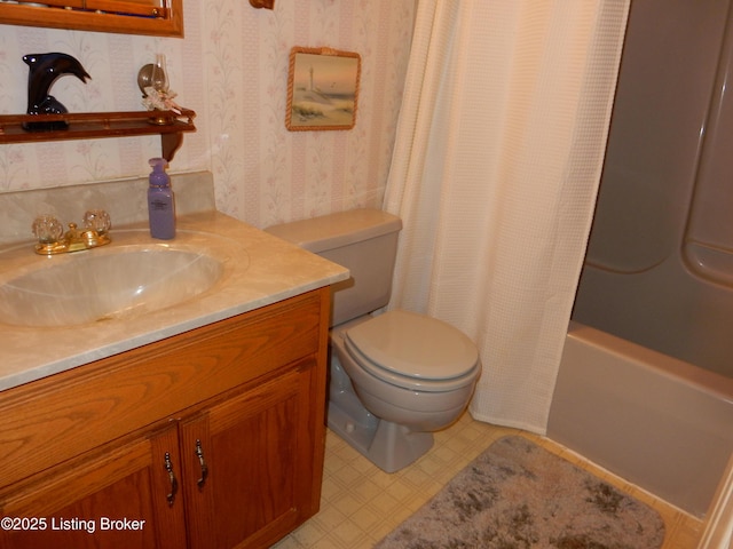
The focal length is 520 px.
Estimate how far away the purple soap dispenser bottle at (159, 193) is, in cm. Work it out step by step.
Endpoints: (158, 157), (163, 240)
Physical size: about 19.7 cm
Apparent size = sqrt((163 - 158)^2 + (240 - 157)^2) = 83 px
Depth = focal length * physical size / apparent size = 520 * 19.7 / 83 = 123.4 cm
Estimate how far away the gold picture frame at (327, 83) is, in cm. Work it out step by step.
Endpoints: (322, 47), (322, 130)
Physical size: about 26.0 cm
Apparent size = 130 - 47 = 83 px
Depth = focal length * physical size / apparent size = 520 * 26.0 / 83 = 162.9 cm
